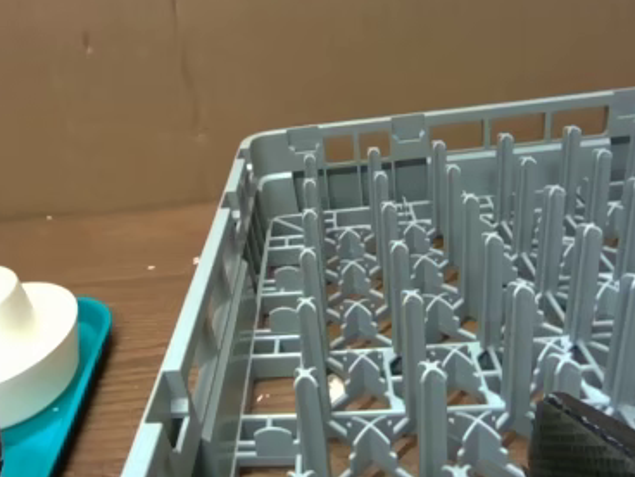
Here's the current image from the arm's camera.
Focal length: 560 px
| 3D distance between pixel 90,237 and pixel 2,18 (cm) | 24.8 |
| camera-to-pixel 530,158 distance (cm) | 45.8 |
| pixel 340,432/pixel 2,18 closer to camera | pixel 340,432 |
